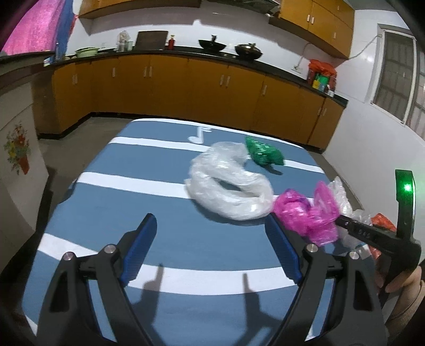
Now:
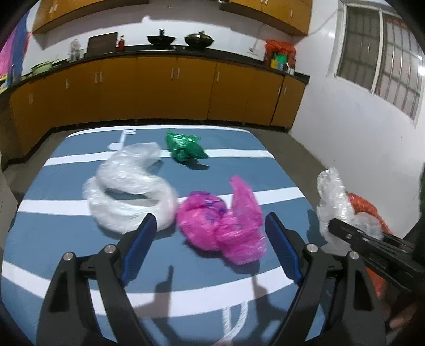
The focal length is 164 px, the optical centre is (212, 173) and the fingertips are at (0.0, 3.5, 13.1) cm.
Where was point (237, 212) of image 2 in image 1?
[319, 208]
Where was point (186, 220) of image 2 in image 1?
[287, 210]
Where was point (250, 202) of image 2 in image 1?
[331, 199]
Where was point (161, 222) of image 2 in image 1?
[262, 211]
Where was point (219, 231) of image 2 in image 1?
[308, 220]
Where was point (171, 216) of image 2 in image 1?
[270, 207]
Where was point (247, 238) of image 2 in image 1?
[326, 226]
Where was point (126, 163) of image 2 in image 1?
[226, 156]
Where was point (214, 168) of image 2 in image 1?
[286, 175]
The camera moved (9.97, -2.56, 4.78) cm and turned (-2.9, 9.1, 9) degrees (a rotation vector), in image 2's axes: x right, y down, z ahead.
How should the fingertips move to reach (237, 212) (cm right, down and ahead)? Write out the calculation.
Same point in image 1: (319, 208)
Lens distortion: too large to triangulate
Estimated depth: about 16.4 cm
Right of the camera = (x - centre x) * depth / focal length = (237 - 212) * 16.4 / 164 = 2.5 cm
Down from the camera = (y - centre y) * depth / focal length = (212 - 173) * 16.4 / 164 = 3.9 cm
From the fingertips = (right, down, depth) - fingertips = (2.5, 3.9, 16.4) - (0.0, 3.5, 13.1) = (2.5, 0.4, 3.3) cm
Between the fingers? no
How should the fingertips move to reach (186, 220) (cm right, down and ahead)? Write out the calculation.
Same point in image 1: (287, 210)
Lens distortion: too large to triangulate
Estimated depth: about 16.6 cm
Right of the camera: about -2.7 cm
Down from the camera: about 4.9 cm
From the fingertips = (right, down, depth) - fingertips = (-2.7, 4.9, 16.6) - (0.0, 3.5, 13.1) = (-2.7, 1.4, 3.5) cm
Between the fingers? no
